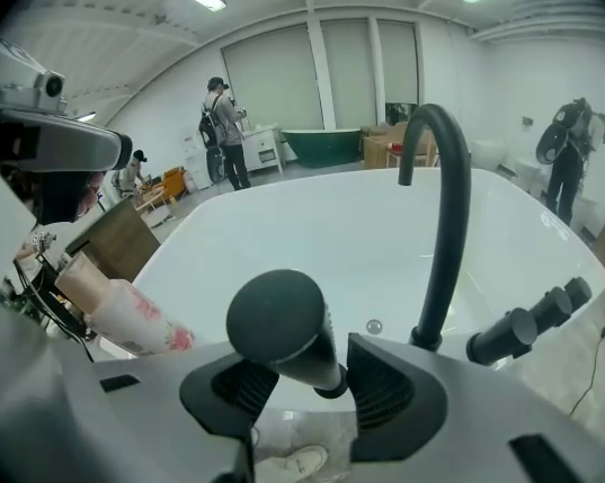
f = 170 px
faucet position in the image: (450, 203)
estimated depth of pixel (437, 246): 0.12 metres.
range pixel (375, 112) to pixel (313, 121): 1.25 metres.
